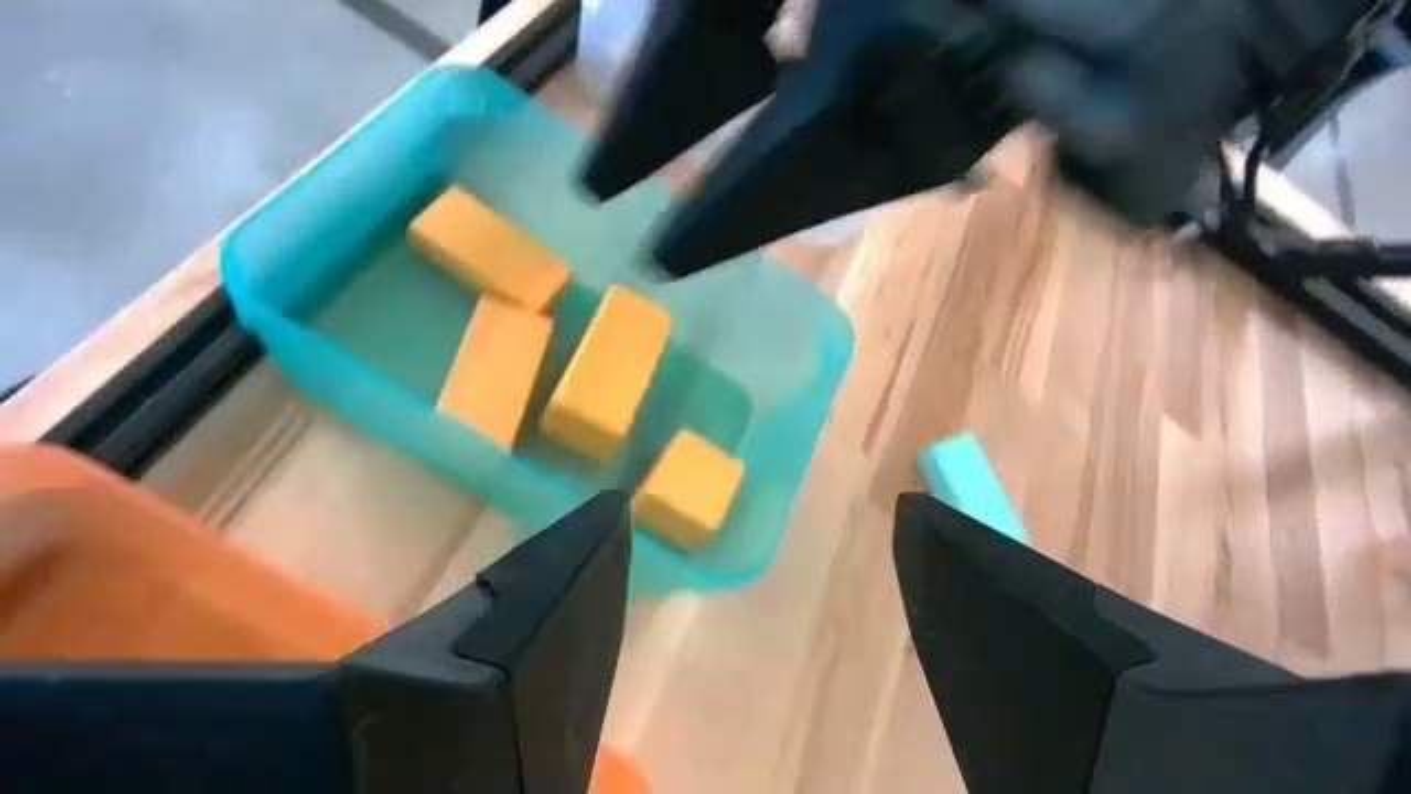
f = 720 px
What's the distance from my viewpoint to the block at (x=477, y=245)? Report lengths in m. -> 0.287 m
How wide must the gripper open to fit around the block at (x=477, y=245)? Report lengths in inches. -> 1.3 in
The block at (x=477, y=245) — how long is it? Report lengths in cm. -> 6.1 cm
